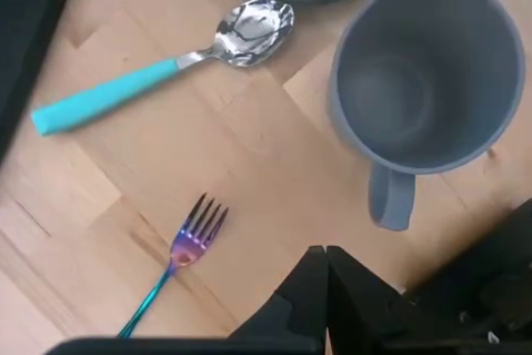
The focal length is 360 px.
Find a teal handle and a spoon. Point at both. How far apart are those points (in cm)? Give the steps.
Teal handle: pixel (72, 111), depth ≈ 24.2 cm
Spoon: pixel (254, 28), depth ≈ 22.8 cm
Gap across the image ≈ 13.4 cm
Depth gap = 24.2 − 22.8 = 1.4 cm
Distance = √(gap across the image² + depth gap²) = √(13.4² + 1.4²) = 13.5 cm
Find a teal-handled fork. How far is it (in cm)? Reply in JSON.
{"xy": [198, 232], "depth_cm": 25.6}
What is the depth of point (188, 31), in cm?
24.0
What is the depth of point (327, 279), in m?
0.081
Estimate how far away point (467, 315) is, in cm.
24.0
